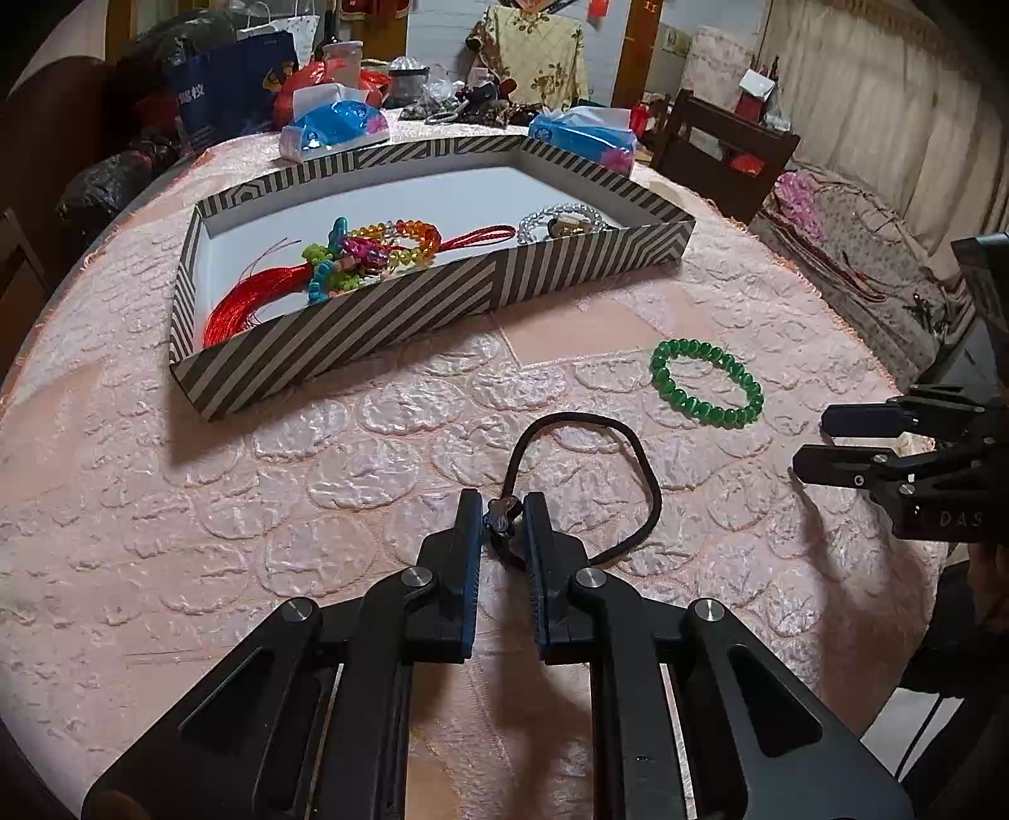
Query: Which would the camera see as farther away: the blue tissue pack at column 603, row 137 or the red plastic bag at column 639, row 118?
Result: Probably the red plastic bag.
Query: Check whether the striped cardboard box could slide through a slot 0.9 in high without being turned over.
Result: no
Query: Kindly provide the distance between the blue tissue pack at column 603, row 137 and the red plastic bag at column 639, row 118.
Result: Roughly 125 in in a straight line.
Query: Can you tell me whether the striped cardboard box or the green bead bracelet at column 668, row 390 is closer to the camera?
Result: Going with the striped cardboard box.
